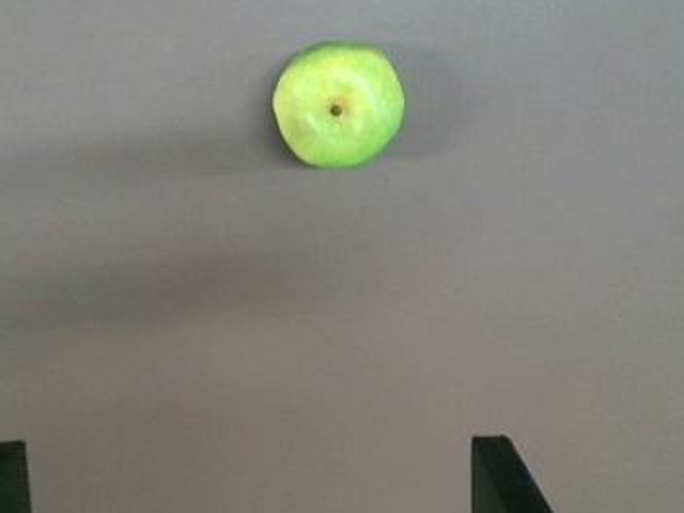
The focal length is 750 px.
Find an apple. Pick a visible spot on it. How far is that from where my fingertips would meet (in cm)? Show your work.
Where the fingertips would meet: pixel (250, 451), depth: about 16.4 cm
Apple: pixel (341, 105), depth: about 43.4 cm
Ahead = object depth - fingertip depth = 43.4 - 16.4 = 27.0 cm
Right of the fingertips: about 3.4 cm
Down from the fingertips: about -10.1 cm
Total distance = sqrt(ahead^2 + right^2 + down^2) = sqrt(27.0^2 + 3.4^2 + (-10.1)^2) = 29.0 cm
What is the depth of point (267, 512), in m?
0.556
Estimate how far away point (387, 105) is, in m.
0.433
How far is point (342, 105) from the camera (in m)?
0.434
